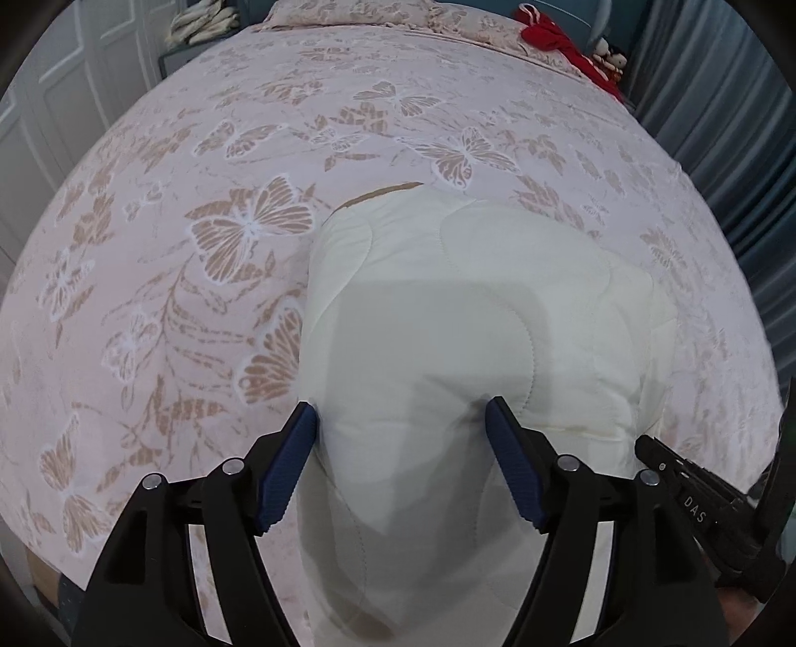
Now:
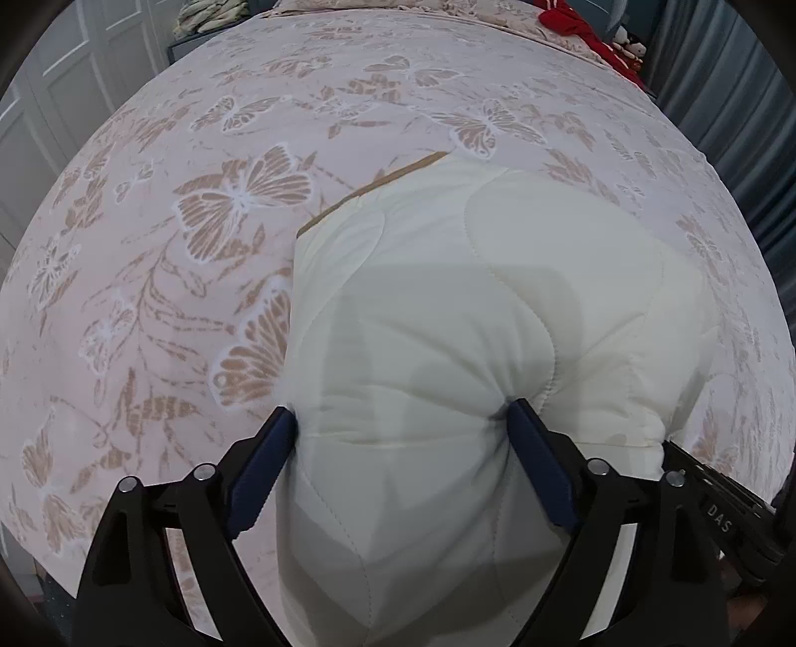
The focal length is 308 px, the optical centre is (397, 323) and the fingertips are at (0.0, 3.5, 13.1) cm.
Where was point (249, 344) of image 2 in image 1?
[268, 353]
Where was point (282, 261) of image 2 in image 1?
[292, 283]
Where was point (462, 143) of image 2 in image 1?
[442, 174]
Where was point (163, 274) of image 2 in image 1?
[184, 293]
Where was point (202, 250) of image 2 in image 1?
[219, 272]
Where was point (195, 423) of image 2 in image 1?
[223, 420]
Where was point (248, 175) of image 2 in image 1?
[254, 204]
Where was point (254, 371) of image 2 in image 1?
[273, 375]
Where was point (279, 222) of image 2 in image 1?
[287, 249]
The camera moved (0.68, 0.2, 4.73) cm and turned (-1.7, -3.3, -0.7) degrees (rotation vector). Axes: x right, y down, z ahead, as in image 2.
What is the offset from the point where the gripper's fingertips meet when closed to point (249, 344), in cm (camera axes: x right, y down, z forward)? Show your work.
In image 1: (268, 353)
Lens distortion: too large to triangulate
Depth by eye: about 17.1 cm
Right of the camera: about -9.0 cm
Down from the camera: about 1.3 cm
Offset = (right, down, depth) - fingertips = (-9.0, 1.3, 17.1) - (0.0, 3.5, 13.1) = (-9.0, -2.2, 4.0) cm
Between the fingers? no
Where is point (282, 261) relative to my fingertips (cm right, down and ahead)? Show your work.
In image 1: (292, 283)
Lens distortion: small
Corrected for the turn = (292, 283) rotated by (1.7, 3.3, 0.7) degrees = (312, 273)
Parallax in x = 312 - 282 = 30 px
Pixels from centre = 312 - 397 = -85 px
Depth = (focal length * move right - pixels from centre * move ahead) / parallax = (308 * 0.68 - (-85) * 4.73) / 30 = (209.44 - (-402.05)) / 30 = 611.49 / 30 = 20.4 cm
Right of the camera: about -8.1 cm
Down from the camera: about -4.4 cm
Offset = (right, down, depth) - fingertips = (-8.1, -4.4, 20.4) - (0.0, 3.5, 13.1) = (-8.1, -7.9, 7.3) cm
Between the fingers? no
